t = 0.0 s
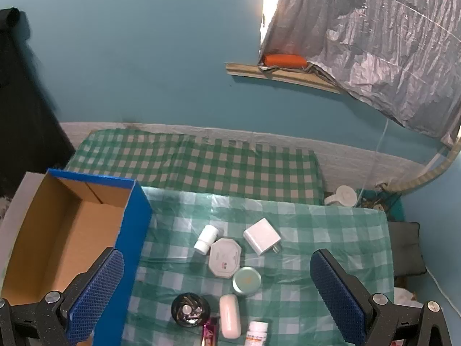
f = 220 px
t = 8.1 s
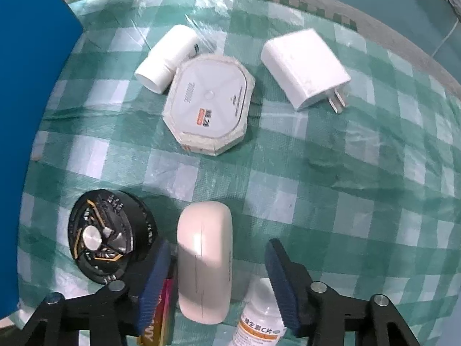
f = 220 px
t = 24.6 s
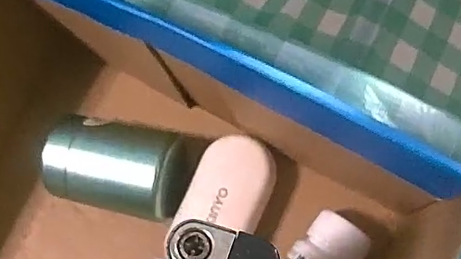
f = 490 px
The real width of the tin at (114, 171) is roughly 41 millimeters.
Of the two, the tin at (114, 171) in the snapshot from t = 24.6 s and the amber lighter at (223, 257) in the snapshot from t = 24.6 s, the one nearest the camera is the amber lighter.
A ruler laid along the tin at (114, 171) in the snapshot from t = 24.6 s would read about 74 millimeters.
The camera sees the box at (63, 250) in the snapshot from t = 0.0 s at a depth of 388 millimeters.
